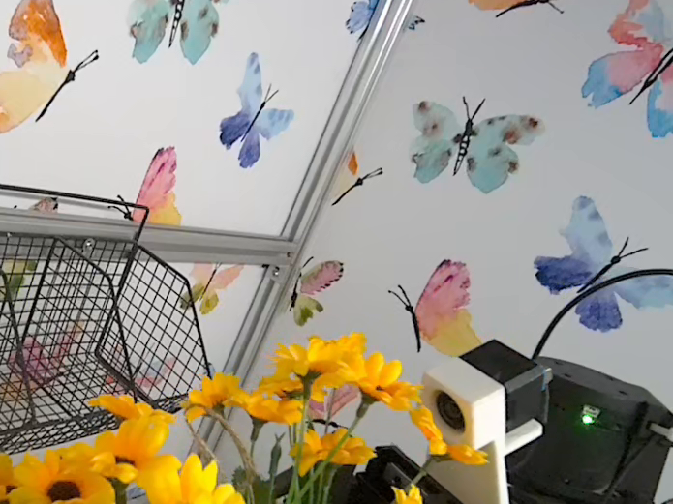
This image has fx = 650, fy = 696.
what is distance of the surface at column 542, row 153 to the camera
Close to 879 millimetres.
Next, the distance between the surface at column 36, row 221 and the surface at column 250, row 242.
378 millimetres or so.
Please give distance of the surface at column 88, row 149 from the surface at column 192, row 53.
The distance is about 149 millimetres.
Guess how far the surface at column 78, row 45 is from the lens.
527 millimetres from the camera.
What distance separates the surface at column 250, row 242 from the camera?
The surface at column 250, row 242 sits about 877 millimetres away.
